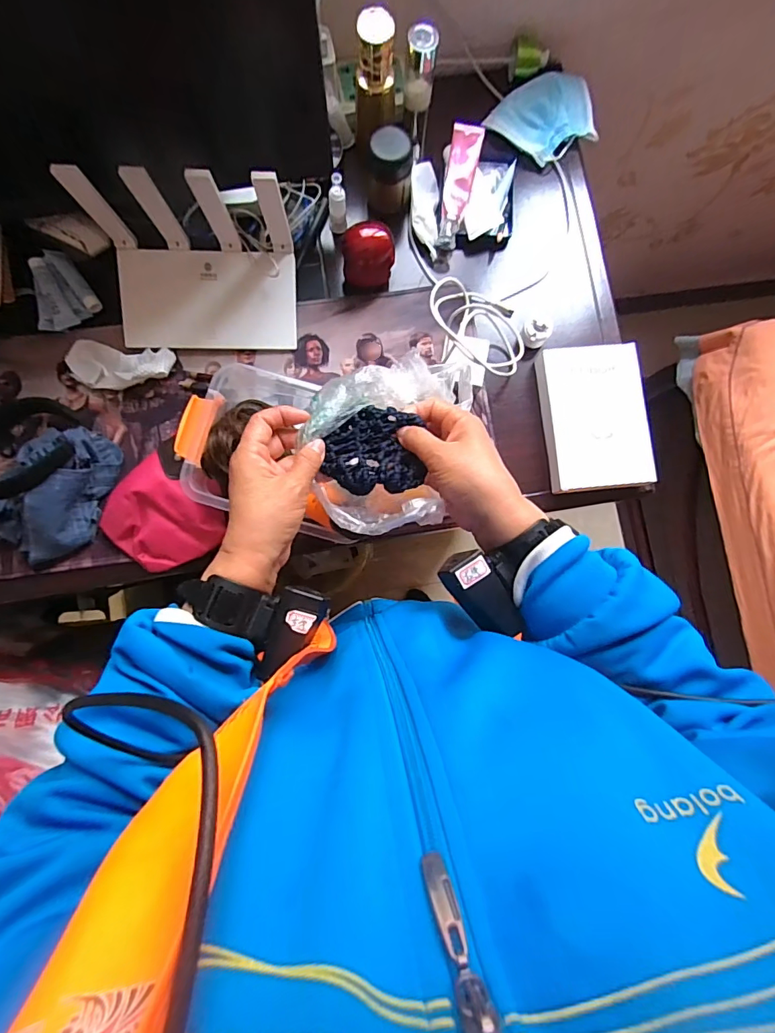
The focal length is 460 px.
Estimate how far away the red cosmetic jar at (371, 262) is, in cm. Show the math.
Endpoints: (368, 220), (368, 295)
Actual size ~ 9.0 cm
Size in the image = 295 - 220 = 75 px
Distance from the camera = focal length * actual size / size in the image = 460 * 9.0 / 75 = 55.2 cm
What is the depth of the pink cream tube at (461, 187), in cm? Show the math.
Endpoints: (470, 124), (443, 251)
Actual size ~ 16.0 cm
Size in the image = sqrt((470 - 443)**2 + (251 - 124)**2) = 130 px
Distance from the camera = focal length * actual size / size in the image = 460 * 16.0 / 130 = 56.6 cm
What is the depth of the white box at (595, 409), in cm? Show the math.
Endpoints: (587, 345), (606, 489)
Actual size ~ 17.2 cm
Size in the image = sqrt((606 - 587)**2 + (489 - 345)**2) = 145 px
Distance from the camera = focal length * actual size / size in the image = 460 * 17.2 / 145 = 54.6 cm
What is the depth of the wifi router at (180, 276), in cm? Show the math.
Endpoints: (53, 176), (277, 177)
Actual size ~ 24.5 cm
Size in the image = sqrt((277 - 53)**2 + (177 - 176)**2) = 224 px
Distance from the camera = focal length * actual size / size in the image = 460 * 24.5 / 224 = 50.3 cm
